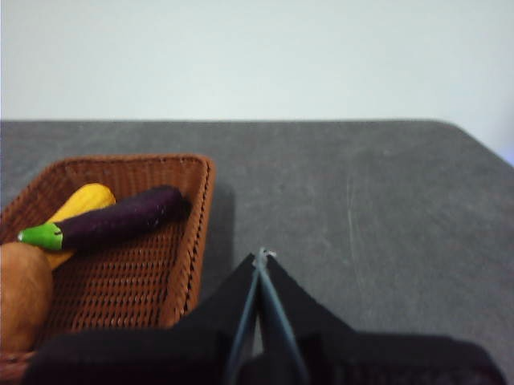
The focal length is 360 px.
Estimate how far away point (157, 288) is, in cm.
32.3
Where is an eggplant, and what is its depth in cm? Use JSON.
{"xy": [113, 219], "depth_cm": 33.9}
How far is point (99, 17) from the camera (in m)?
0.624
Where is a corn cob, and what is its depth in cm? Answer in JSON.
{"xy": [81, 204], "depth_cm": 35.7}
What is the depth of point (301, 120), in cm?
74.1
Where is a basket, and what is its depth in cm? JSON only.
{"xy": [197, 233], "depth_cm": 31.1}
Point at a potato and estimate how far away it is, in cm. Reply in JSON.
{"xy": [20, 293], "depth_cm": 24.9}
